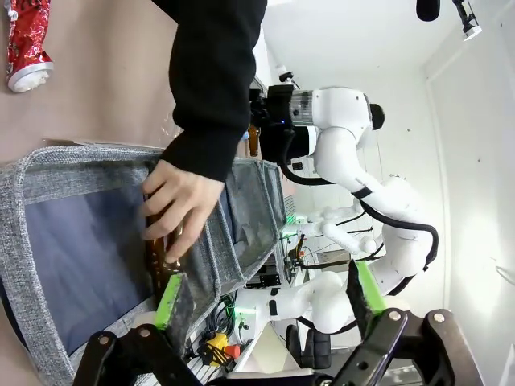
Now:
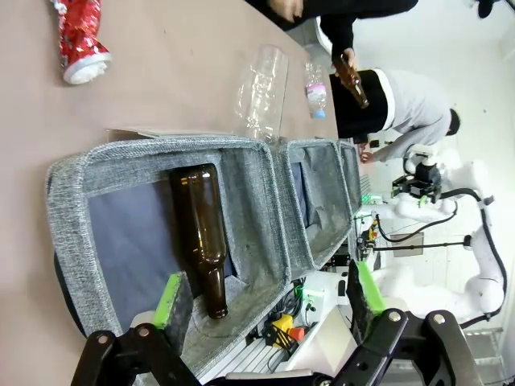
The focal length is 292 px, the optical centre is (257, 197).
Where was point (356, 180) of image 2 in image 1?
[280, 199]
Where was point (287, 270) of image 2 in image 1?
[217, 282]
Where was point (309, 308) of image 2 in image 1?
[242, 326]
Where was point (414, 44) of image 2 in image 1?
[339, 69]
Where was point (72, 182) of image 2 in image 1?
[14, 181]
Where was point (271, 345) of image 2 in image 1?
[208, 364]
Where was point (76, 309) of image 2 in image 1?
[15, 315]
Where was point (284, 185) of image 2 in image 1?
hidden
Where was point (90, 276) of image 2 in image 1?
[29, 278]
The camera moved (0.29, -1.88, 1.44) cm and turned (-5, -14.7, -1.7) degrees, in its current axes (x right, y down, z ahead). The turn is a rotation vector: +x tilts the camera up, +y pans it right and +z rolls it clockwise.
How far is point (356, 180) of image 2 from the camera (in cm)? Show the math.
In image 1: (280, 199)
Lens distortion: small
Corrected for the turn = (280, 199) rotated by (5, 14.7, 1.7) degrees = (359, 175)
Parallax in y = 175 - 180 = -5 px, too small to triangulate
Estimated depth ~ 100.5 cm
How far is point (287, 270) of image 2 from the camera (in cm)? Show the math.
In image 1: (217, 282)
Lens distortion: small
Corrected for the turn = (217, 282) rotated by (5, 14.7, 1.7) degrees = (290, 255)
Parallax in y = 255 - 270 = -15 px
Pixels from centre = 255 - 197 = 58 px
Depth = (focal length * move down - pixels from centre * move ahead) / parallax = (292 * (-1.88) - 58 * 1.44) / (-15) = (-548.96 - 83.52) / (-15) = -632.48 / (-15) = 42.2 cm
